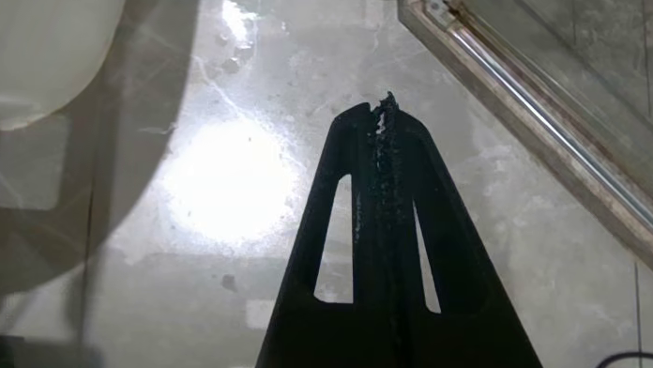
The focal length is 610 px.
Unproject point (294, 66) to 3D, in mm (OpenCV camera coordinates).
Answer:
(-36, -130, 664)

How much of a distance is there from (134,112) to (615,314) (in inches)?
21.34

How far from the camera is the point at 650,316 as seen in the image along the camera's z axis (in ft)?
2.048

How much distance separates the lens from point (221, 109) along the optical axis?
2.146 ft

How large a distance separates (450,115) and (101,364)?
0.442m

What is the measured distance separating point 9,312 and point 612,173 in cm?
62.3

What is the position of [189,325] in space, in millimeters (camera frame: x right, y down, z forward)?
(-139, 141, 619)

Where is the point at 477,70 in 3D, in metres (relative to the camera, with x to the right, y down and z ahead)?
(0.157, -0.119, 0.634)

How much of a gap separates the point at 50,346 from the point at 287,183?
289 millimetres

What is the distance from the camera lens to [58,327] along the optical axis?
2.023ft

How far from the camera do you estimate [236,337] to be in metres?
0.618

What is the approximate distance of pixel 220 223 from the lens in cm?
63.5

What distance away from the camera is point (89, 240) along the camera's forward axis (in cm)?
63.0

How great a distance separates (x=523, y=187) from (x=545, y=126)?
0.224 ft

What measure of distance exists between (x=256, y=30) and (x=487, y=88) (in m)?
0.258

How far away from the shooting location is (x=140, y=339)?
61.6cm

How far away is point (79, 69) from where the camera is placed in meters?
0.627

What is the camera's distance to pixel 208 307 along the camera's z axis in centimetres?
62.2
